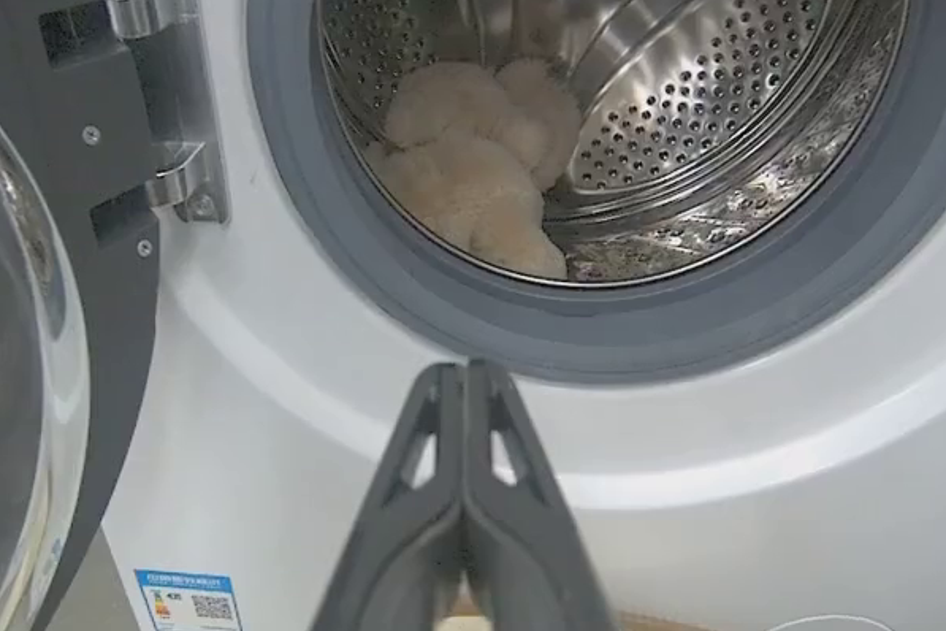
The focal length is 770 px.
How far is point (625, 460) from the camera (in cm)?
46.4
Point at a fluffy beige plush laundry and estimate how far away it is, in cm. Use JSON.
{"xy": [531, 87], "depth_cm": 66.7}
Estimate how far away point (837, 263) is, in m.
0.386
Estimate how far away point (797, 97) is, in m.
0.665
